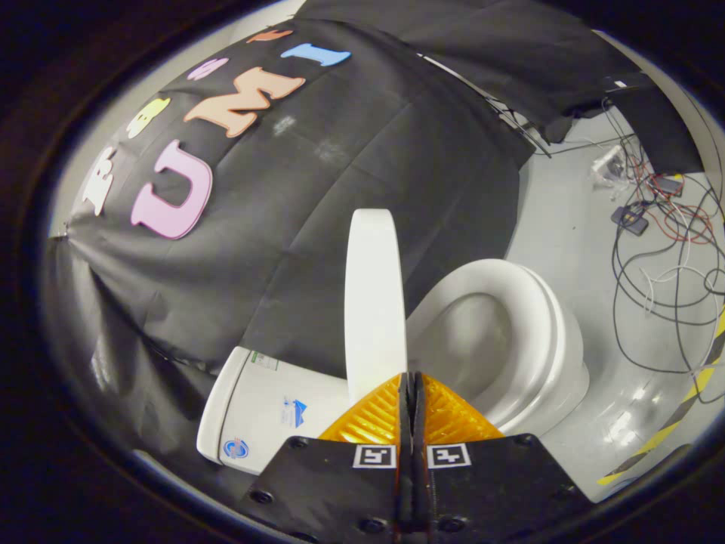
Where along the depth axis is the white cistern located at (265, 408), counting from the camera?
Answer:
33.5 cm, roughly.
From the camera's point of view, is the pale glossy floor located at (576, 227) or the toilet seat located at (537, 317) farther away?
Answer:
My answer is the pale glossy floor.
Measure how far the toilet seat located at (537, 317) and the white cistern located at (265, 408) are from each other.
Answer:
About 42.6 cm apart.
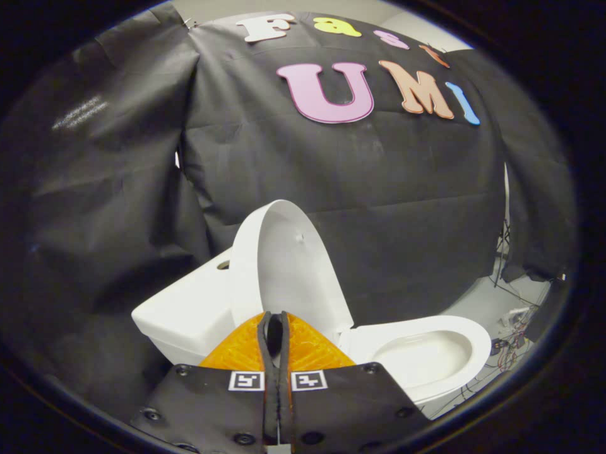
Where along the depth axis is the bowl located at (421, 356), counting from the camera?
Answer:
33.5 cm, roughly.
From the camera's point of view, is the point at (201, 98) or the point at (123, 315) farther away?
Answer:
My answer is the point at (201, 98).
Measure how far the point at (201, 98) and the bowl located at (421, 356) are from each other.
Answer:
About 104.3 cm apart.
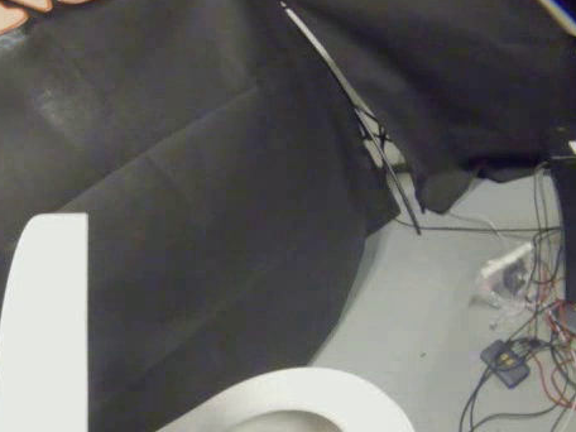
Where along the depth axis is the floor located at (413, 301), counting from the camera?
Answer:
102.8 cm, roughly.
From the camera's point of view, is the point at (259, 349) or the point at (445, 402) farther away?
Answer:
My answer is the point at (259, 349).
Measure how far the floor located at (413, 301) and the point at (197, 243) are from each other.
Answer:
About 60.0 cm apart.
